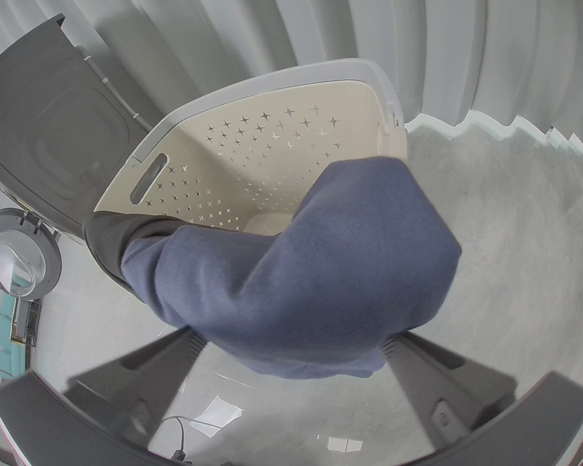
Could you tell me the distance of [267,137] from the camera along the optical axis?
0.293 meters

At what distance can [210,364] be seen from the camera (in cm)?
39.7

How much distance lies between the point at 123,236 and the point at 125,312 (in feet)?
2.343

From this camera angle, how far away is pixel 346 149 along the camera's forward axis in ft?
0.856

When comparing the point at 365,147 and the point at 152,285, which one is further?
the point at 365,147

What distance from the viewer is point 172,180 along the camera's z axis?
0.321m

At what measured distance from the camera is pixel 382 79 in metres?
0.120

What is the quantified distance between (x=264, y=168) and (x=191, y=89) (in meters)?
0.483

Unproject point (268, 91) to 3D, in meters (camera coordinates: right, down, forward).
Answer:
(-0.031, -0.194, 0.219)

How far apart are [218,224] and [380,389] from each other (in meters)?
0.503

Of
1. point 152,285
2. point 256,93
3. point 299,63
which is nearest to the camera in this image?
point 152,285

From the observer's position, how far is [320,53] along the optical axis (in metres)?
0.376

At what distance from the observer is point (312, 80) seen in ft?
0.622

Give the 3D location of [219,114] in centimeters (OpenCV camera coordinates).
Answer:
(-12.1, -19.8, 27.1)

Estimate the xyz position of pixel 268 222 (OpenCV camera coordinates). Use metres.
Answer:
(-0.063, -0.030, 0.524)

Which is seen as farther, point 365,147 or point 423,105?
point 423,105

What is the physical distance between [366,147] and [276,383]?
1.533 feet

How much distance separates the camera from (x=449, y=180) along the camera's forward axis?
0.418m

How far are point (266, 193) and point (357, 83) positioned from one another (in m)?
0.325

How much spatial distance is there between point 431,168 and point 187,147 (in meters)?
0.626

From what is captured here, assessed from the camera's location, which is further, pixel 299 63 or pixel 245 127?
pixel 299 63

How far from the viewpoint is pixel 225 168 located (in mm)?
397

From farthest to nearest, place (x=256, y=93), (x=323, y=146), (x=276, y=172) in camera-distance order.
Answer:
1. (x=276, y=172)
2. (x=323, y=146)
3. (x=256, y=93)
